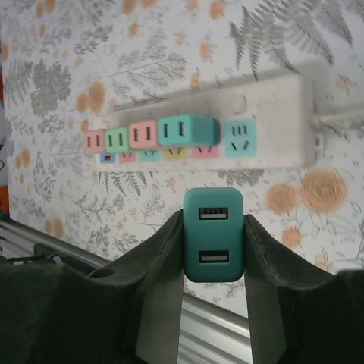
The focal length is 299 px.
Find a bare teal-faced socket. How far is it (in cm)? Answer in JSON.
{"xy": [241, 138], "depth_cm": 27.6}
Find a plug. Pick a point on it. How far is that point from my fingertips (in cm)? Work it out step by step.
Where the fingertips would meet: at (214, 219), depth ≈ 14.9 cm
Plug: at (214, 244), depth ≈ 12.3 cm
Forward = object depth − fingertip depth = 12.3 − 14.9 = -2.6 cm
Right of the fingertips ≈ 0.0 cm
Down from the fingertips ≈ 0.7 cm
Total distance = √(forward² + right² + down²) = √((-2.6)² + 0.0² + 0.7²) = 2.7 cm
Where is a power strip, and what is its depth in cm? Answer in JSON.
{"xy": [278, 106], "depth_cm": 25.3}
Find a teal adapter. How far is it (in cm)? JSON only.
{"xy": [188, 129], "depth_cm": 25.4}
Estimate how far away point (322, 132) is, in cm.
26.0
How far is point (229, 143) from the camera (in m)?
0.285
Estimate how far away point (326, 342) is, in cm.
4.0
